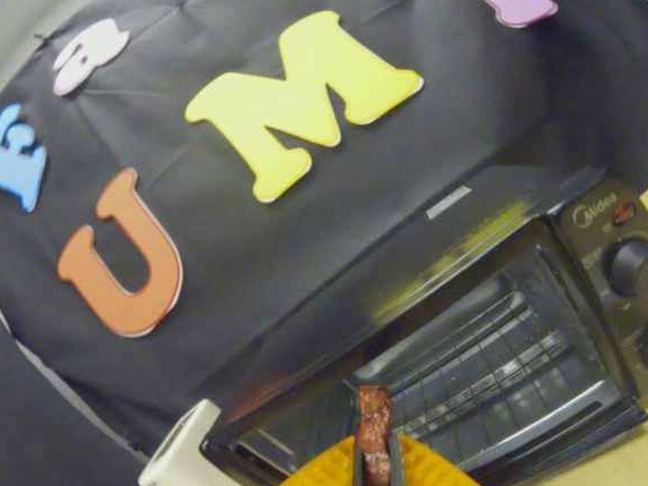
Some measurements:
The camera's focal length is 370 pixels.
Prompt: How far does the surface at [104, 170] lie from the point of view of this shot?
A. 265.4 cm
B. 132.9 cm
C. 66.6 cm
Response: C.

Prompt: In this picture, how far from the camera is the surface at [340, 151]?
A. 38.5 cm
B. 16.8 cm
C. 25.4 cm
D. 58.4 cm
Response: D.

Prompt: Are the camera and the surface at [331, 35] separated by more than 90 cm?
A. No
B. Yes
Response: A.

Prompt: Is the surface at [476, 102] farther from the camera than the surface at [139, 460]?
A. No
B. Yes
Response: A.

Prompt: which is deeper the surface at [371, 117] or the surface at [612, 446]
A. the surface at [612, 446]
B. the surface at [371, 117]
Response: B.

